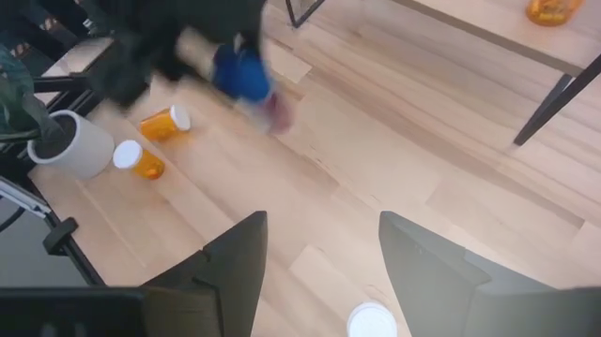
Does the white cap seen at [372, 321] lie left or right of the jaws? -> right
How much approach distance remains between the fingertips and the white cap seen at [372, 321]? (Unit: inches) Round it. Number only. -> 5
